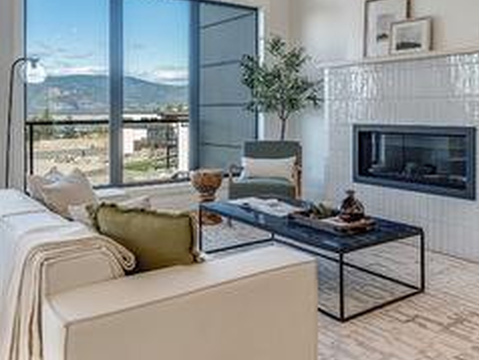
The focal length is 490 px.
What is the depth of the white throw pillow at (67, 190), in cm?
296.9
